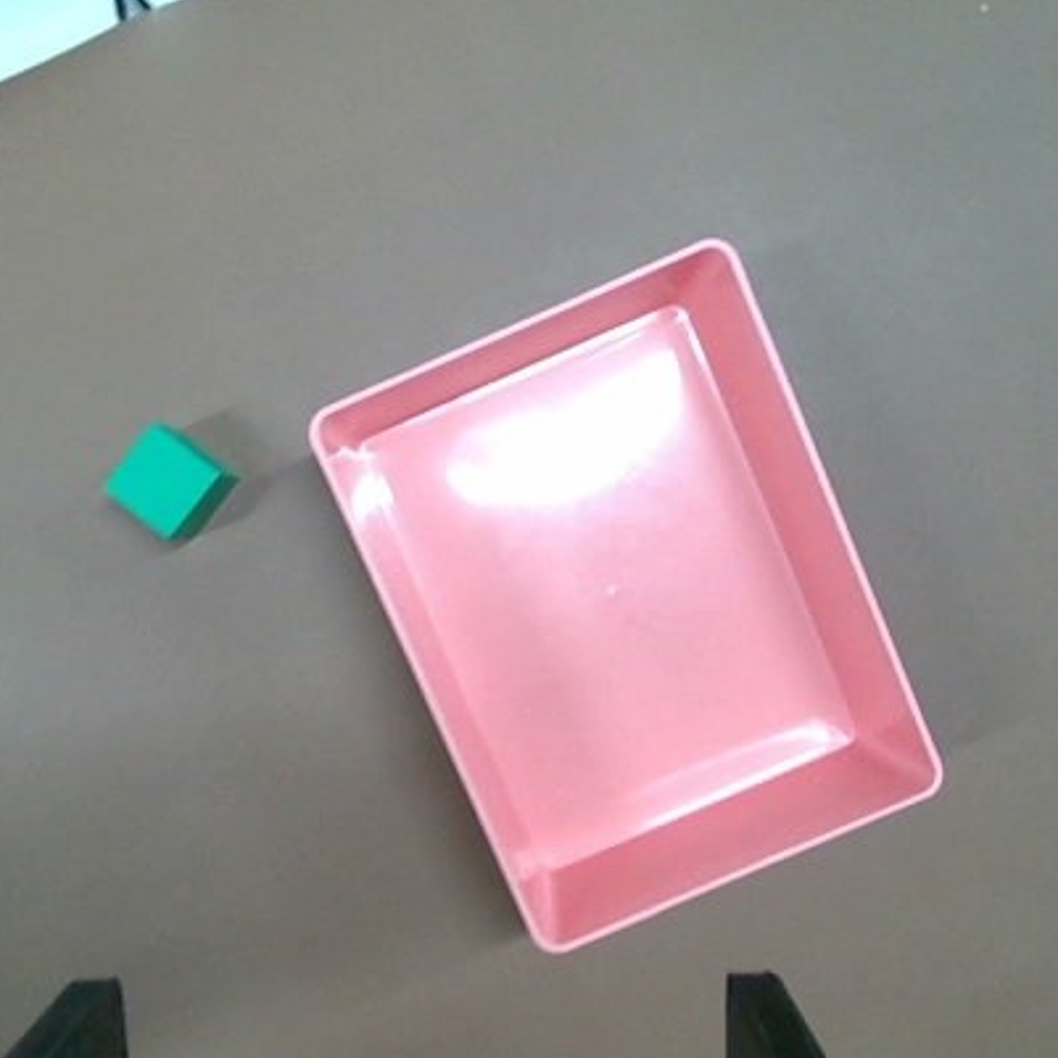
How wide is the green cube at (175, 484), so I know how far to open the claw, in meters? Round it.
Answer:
Approx. 0.06 meters.
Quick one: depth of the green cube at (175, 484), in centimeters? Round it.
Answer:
Approx. 58 centimeters.
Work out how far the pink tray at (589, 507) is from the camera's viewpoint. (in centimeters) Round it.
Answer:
Approx. 62 centimeters.
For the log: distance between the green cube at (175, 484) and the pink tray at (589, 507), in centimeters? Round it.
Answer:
Approx. 24 centimeters.
